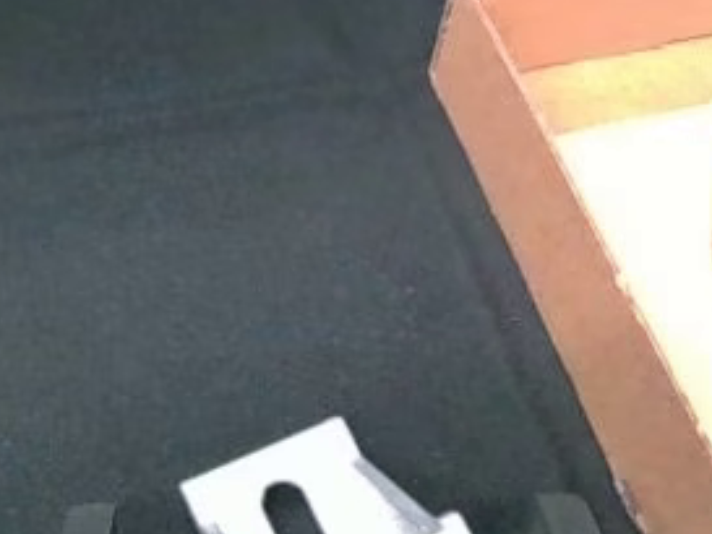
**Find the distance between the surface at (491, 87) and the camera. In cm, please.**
Somewhere near 23.5cm.

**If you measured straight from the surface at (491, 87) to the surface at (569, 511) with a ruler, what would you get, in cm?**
Best guess: 10.7cm.

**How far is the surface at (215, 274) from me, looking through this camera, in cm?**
About 23.1cm from the camera.

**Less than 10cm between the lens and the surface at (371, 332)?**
No

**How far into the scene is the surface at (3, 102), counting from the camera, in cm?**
Its depth is about 24.6cm.

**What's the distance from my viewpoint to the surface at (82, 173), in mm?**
The surface at (82, 173) sits about 239mm away.

